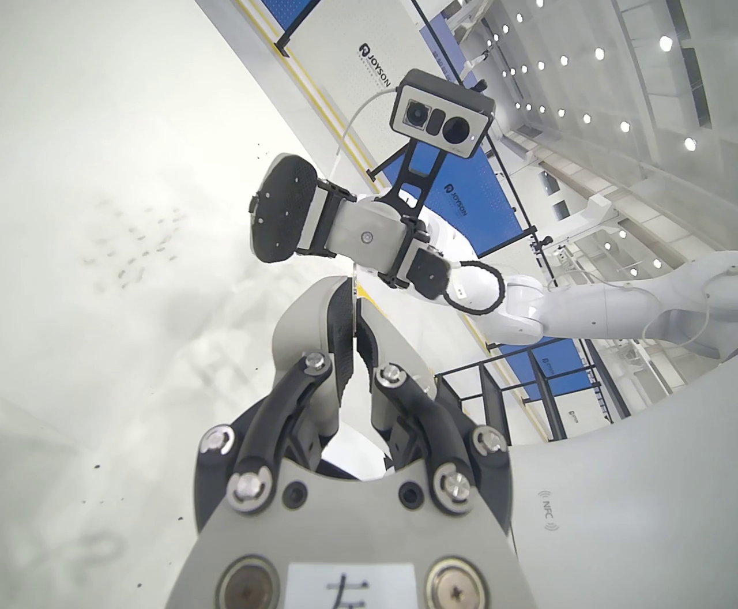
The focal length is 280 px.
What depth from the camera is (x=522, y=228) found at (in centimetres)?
293.1

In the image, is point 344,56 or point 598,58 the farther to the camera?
point 598,58

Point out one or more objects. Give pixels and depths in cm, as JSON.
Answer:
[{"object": "thin metal key", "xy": [355, 306], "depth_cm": 12.6}]

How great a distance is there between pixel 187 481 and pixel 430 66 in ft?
9.913

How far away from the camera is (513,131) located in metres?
6.043

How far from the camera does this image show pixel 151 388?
0.211 metres

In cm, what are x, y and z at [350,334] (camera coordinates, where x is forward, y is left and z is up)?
(12.4, 0.3, -1.4)

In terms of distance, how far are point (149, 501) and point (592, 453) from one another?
431mm

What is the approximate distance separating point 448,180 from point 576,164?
5045 mm

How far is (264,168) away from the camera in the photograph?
44.1 centimetres

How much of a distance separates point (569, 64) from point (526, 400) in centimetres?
606.3

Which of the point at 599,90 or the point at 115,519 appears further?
the point at 599,90

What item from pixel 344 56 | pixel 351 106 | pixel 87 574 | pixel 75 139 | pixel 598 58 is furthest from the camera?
pixel 598 58

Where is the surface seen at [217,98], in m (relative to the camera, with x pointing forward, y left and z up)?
(0.400, 0.214, 0.312)

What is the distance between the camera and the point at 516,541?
270 mm

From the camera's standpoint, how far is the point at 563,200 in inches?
224.92

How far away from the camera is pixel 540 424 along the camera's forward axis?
4.503m

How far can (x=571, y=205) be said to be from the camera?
565.0 cm
